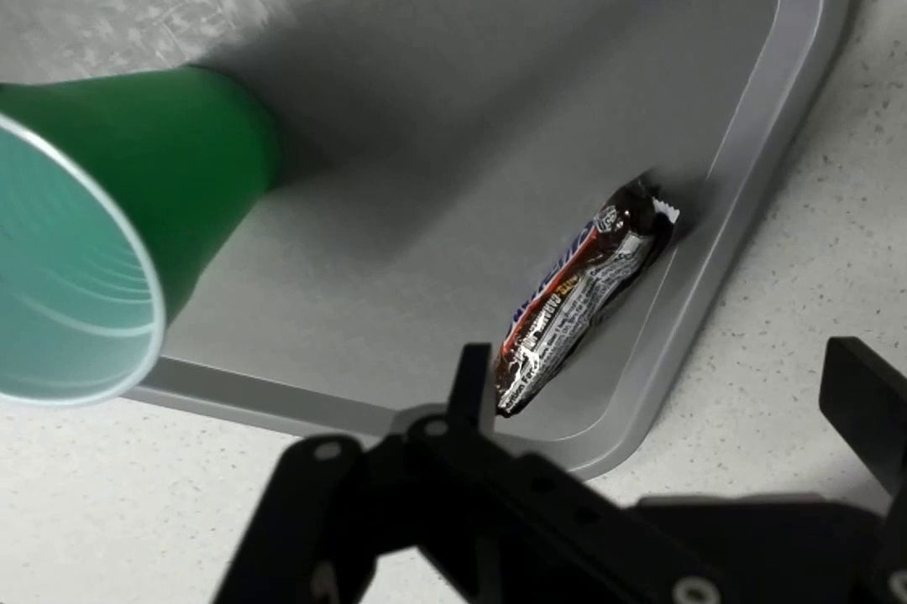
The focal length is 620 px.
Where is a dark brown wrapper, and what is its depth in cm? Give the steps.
Location: (580, 294)
Edge pixels: (546, 275), (598, 320)
Size in pixels = √((598 − 546)² + (320 − 275)²) = 69 px
True size ≈ 3.1 cm
Depth = focal length × true size / size in pixels = 620 × 3.1 / 69 = 27.9 cm
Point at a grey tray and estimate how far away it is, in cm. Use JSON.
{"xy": [685, 311], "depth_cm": 28.2}
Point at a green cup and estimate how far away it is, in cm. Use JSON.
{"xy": [194, 152], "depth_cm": 17.4}
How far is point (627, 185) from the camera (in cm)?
25.5
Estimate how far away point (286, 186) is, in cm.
25.9
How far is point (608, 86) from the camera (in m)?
0.237
